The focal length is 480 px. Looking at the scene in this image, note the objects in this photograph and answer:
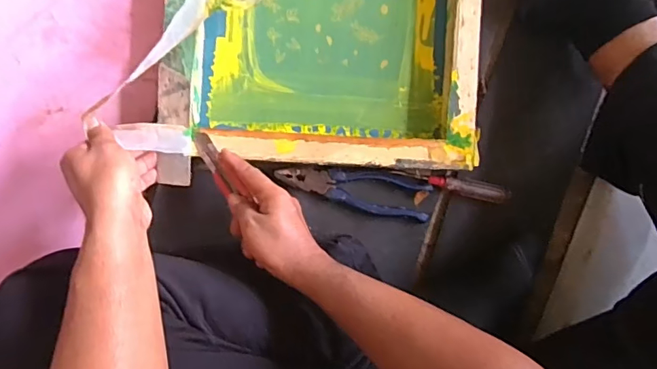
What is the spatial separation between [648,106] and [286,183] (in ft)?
1.405

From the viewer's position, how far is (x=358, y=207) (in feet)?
1.991

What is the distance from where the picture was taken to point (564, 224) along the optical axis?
0.621m

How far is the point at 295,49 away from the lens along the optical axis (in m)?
0.610

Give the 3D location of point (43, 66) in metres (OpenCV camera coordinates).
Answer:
(-0.339, -0.141, 0.609)

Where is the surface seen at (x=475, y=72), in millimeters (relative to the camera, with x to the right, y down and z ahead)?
(180, -136, 575)

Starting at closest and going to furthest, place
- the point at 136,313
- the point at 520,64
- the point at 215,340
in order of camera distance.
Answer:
the point at 136,313, the point at 215,340, the point at 520,64

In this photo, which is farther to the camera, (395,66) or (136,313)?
(395,66)

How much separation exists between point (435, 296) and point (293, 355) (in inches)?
8.03

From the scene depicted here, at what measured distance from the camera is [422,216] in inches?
23.63

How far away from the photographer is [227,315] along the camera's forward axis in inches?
19.70

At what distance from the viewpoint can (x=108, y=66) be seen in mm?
614

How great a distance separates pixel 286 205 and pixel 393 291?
146 millimetres

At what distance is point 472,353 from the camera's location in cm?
38.9

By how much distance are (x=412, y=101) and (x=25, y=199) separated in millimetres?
483

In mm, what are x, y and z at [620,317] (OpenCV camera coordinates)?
(311, 142, 490)

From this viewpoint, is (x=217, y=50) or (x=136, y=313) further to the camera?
(x=217, y=50)

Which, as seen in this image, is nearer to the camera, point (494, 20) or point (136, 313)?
point (136, 313)

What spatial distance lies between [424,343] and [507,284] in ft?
0.724

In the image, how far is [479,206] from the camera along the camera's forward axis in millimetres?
605

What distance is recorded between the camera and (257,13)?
0.607 meters

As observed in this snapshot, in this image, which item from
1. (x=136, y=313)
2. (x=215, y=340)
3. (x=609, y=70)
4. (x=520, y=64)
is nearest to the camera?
(x=136, y=313)

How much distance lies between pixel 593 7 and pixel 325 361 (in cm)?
51.0
